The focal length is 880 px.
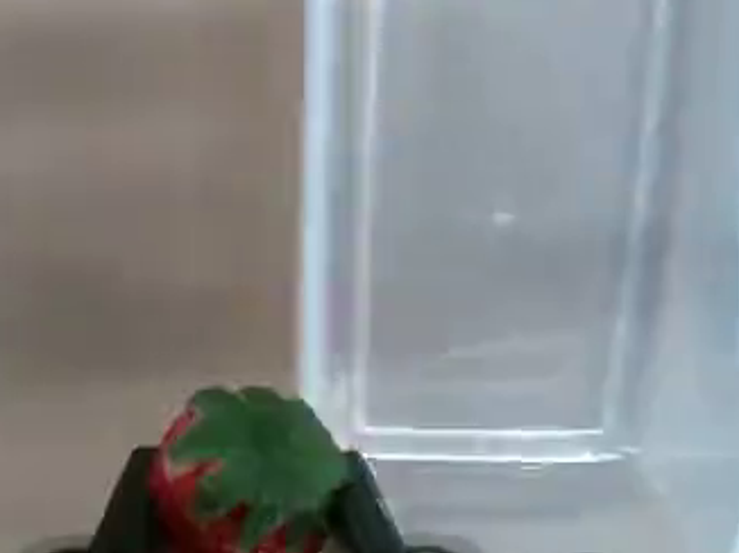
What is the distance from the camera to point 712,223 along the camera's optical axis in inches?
11.25

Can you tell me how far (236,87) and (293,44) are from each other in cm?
2.2

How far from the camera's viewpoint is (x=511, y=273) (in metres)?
0.29

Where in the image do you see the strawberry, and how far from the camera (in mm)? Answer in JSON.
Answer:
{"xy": [248, 490], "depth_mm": 135}

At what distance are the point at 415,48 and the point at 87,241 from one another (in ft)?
0.40

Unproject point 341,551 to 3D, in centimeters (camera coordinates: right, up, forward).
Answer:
(-0.4, -3.7, 12.5)

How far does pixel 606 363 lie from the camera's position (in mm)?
307

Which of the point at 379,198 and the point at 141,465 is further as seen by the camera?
the point at 379,198

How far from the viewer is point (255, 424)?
146mm

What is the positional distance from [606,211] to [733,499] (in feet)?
0.36

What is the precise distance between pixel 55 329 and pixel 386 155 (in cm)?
12.4

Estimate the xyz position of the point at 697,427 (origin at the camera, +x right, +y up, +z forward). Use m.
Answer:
(0.109, -0.050, 0.310)

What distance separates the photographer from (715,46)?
26.8 centimetres

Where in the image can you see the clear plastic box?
[511, 193]

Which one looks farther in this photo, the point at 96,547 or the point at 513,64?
the point at 513,64

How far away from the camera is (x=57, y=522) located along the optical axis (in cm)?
31.6

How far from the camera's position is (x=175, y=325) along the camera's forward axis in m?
0.29

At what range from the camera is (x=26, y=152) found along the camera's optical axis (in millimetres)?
267

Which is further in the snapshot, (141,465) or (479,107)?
(479,107)
